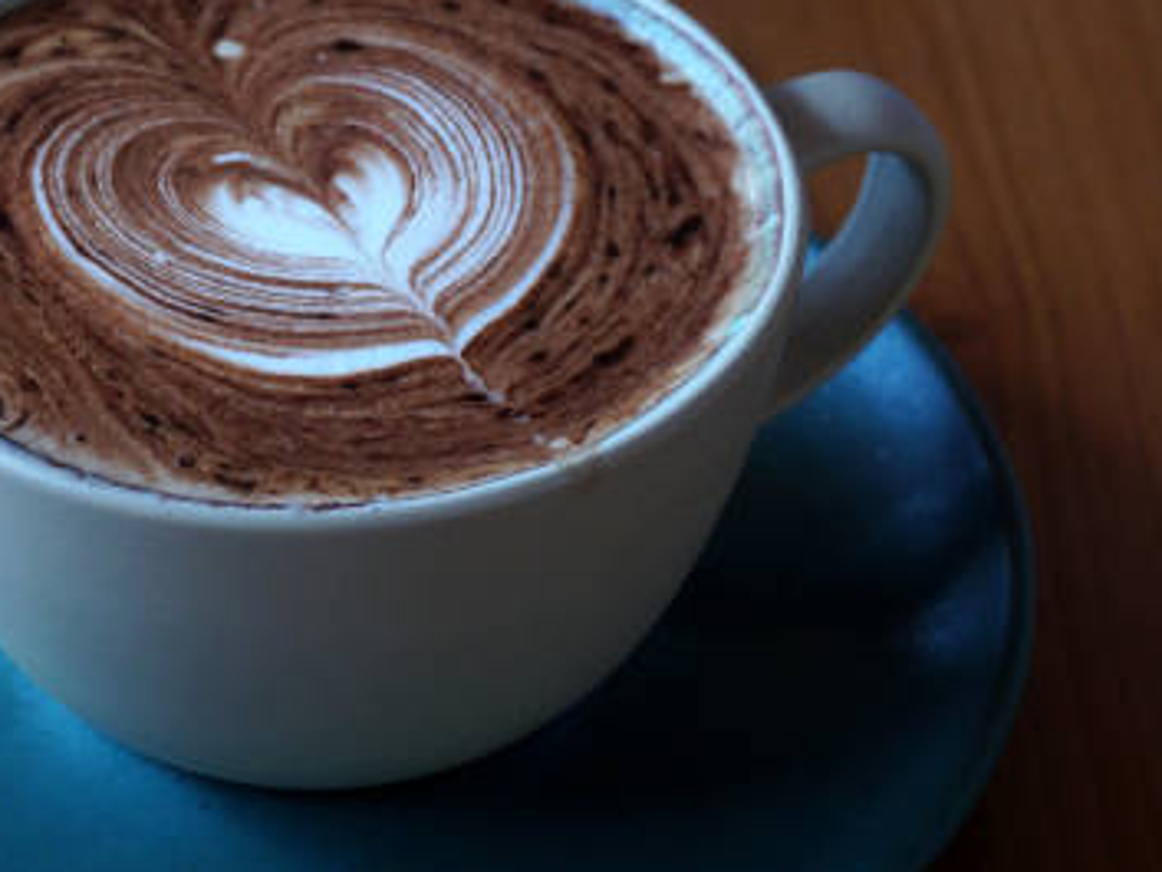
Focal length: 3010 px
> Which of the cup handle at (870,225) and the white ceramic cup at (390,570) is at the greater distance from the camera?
the cup handle
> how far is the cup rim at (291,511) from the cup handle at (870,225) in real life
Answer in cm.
I'd say 9.4 centimeters.
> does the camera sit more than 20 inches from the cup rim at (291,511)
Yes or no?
No
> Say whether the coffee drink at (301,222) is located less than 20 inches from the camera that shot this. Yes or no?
Yes
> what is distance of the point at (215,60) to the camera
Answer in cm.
Somewhere near 33.9 centimeters.
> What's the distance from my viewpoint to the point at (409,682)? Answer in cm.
29.7 centimeters, roughly.
